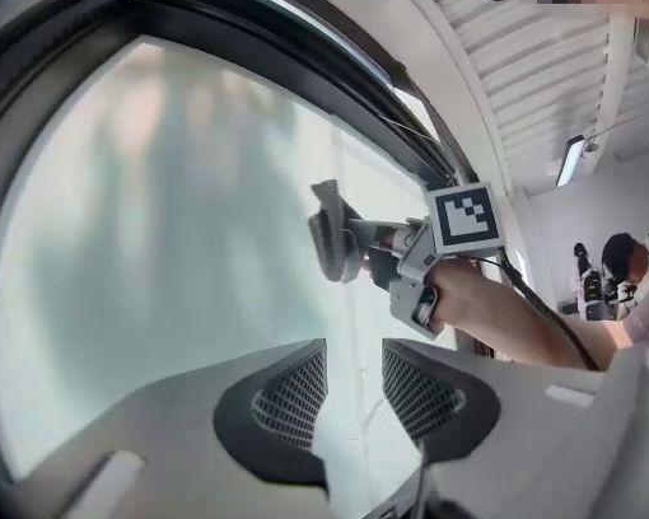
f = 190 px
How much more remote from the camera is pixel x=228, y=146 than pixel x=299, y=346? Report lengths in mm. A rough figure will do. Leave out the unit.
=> 104
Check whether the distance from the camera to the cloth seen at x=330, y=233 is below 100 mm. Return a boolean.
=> false
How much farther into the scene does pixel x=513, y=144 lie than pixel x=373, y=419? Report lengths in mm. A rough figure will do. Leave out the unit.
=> 1161
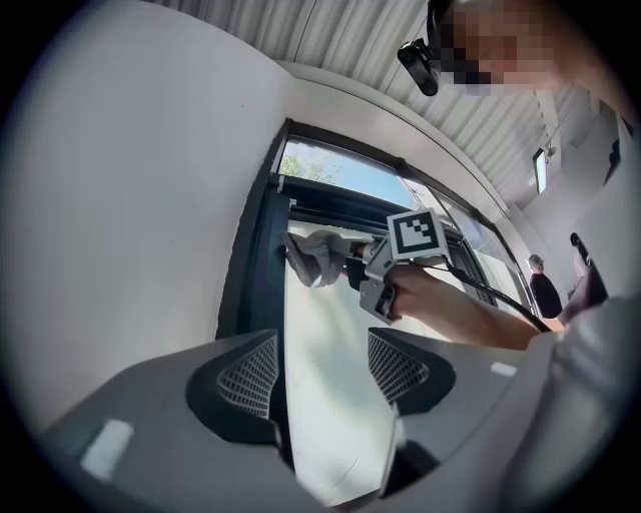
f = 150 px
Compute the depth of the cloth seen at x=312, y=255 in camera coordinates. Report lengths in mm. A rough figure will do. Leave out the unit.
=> 266
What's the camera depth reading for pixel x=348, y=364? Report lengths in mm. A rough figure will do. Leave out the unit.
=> 289
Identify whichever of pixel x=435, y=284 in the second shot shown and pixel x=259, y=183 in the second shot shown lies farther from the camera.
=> pixel x=259, y=183 in the second shot shown
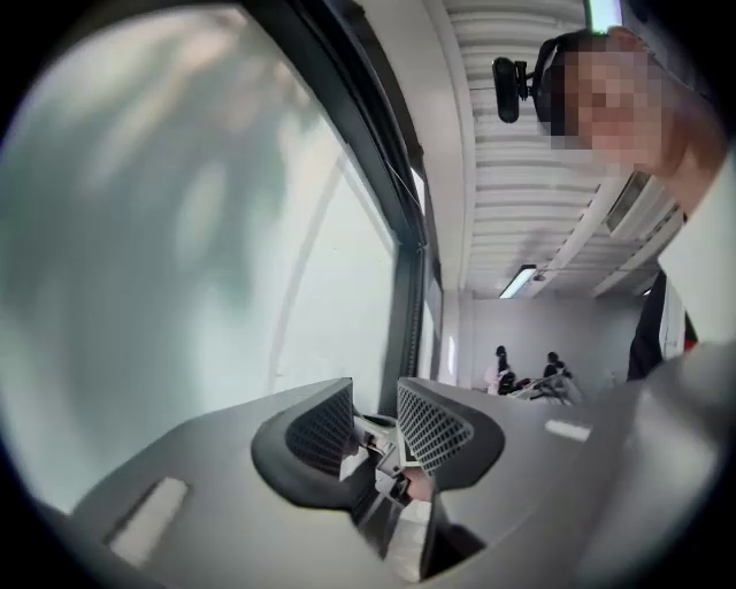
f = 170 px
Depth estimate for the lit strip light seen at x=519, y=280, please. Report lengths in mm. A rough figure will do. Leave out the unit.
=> 2461
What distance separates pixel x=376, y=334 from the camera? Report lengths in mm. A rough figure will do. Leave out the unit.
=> 471
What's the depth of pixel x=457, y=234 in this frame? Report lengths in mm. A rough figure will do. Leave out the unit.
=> 1904
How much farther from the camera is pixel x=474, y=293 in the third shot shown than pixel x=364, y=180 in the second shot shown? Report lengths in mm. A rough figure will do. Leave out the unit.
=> 2885
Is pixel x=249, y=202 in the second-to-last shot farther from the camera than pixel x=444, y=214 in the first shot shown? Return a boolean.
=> true
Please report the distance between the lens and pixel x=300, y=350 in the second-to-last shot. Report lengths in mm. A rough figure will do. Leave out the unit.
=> 278
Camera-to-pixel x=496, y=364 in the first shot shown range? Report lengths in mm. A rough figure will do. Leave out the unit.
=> 58
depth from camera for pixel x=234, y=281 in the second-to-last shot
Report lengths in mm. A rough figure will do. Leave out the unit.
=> 215
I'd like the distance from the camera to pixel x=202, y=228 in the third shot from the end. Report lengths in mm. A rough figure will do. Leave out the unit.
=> 180
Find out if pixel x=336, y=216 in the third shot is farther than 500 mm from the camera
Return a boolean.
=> false
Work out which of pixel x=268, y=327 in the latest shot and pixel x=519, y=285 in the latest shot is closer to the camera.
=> pixel x=268, y=327 in the latest shot
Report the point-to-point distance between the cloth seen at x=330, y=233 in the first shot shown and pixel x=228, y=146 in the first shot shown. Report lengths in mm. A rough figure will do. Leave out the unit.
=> 170
